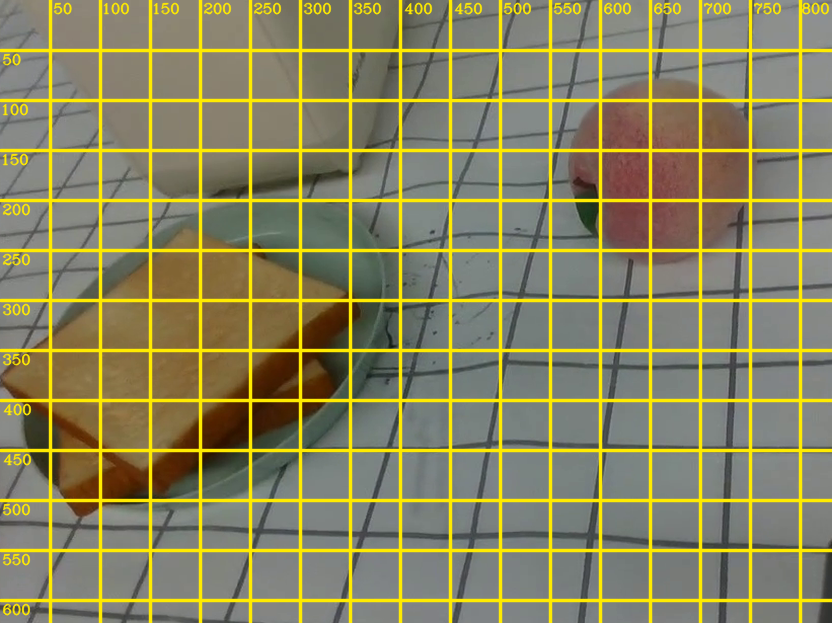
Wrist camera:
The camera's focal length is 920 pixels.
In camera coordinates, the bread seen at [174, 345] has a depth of 0.402 metres.
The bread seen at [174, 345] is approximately 0.115 metres in width.
